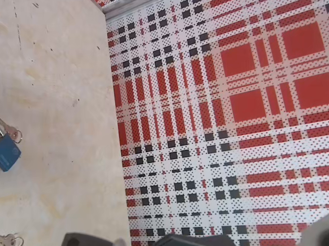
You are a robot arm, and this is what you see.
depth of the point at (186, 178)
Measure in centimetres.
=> approximately 70.9 cm
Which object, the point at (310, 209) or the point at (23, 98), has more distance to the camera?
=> the point at (310, 209)
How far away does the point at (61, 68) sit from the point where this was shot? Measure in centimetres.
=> approximately 49.6 cm
